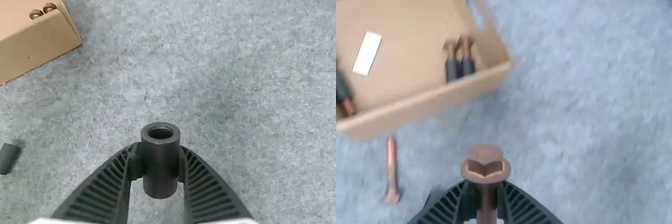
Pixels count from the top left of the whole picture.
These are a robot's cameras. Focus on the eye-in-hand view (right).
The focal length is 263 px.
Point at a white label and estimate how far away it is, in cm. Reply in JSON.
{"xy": [367, 46], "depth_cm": 32.1}
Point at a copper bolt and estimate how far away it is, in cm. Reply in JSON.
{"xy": [485, 171], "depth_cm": 11.9}
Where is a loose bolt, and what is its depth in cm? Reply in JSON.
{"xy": [391, 169], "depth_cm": 29.9}
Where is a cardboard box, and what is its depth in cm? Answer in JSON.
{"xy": [424, 100], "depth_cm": 26.3}
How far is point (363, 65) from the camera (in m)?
0.315
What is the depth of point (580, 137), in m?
0.367
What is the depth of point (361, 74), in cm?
31.3
